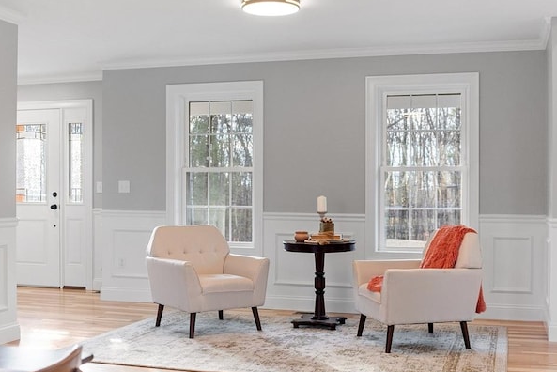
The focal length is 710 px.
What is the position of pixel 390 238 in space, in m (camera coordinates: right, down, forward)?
(1.02, 0.48, 6.51)

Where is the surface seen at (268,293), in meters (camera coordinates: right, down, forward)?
(-0.10, 1.02, 6.74)

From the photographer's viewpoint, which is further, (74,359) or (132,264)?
(132,264)

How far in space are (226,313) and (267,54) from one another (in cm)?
241

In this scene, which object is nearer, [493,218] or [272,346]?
[272,346]

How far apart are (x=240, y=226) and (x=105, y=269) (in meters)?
1.50

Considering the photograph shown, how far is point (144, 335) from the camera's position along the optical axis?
5.38 m

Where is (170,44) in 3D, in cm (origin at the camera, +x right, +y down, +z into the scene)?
(-96, -125, 631)

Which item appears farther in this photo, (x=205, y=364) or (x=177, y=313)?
(x=177, y=313)

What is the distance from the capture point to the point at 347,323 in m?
5.84

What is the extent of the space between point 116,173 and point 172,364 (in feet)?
10.3

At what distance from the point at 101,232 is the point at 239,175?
1.72m

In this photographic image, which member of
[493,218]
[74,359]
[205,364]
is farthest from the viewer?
[493,218]

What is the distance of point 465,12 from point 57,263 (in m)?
5.29

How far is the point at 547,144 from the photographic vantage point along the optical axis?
5.94m

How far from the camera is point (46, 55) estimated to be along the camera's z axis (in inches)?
272

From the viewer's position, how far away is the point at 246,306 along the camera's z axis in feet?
17.8

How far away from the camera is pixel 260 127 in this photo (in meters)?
6.76

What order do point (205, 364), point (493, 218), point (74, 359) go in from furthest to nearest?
point (493, 218), point (205, 364), point (74, 359)

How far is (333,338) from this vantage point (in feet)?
17.3

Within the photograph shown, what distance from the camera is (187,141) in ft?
23.4

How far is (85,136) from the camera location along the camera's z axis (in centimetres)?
796

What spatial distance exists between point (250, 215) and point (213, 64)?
4.95 ft
